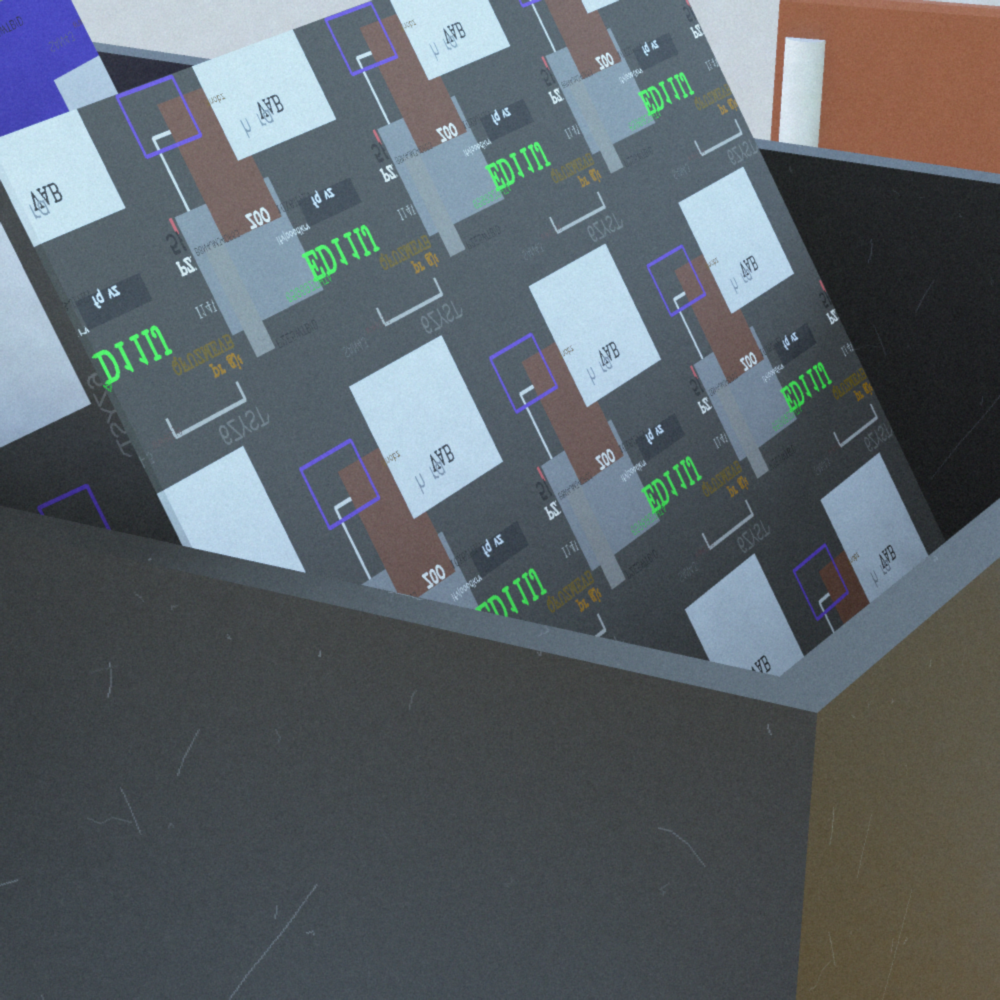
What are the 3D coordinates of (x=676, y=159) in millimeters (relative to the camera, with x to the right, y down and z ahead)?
(34, -66, 644)

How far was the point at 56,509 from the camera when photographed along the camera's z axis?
497mm

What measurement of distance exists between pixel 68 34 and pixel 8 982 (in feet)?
0.997

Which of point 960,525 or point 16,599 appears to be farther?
point 960,525

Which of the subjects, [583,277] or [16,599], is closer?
[16,599]

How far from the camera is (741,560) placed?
0.613 metres

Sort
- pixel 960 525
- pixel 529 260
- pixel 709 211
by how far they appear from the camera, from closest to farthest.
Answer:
pixel 529 260
pixel 709 211
pixel 960 525

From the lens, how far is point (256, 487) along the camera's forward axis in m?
0.505

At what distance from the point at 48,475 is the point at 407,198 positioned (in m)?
0.098

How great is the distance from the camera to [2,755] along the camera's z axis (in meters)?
0.479

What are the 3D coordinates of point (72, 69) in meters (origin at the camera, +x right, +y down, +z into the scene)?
(-0.094, -0.095, 0.736)

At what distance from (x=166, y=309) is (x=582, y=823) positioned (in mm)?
114

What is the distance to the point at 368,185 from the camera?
55.6 cm

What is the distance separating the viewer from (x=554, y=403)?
1.902 feet

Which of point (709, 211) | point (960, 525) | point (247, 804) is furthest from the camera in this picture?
point (960, 525)

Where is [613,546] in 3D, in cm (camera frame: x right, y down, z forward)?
(2.0, 0.8, 58.0)

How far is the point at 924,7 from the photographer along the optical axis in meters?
2.300

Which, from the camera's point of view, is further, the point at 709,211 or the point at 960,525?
the point at 960,525

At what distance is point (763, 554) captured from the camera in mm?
620

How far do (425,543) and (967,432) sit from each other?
21.2cm

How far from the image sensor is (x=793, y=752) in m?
0.419

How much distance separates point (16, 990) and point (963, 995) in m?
0.140

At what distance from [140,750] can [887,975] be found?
0.356 feet
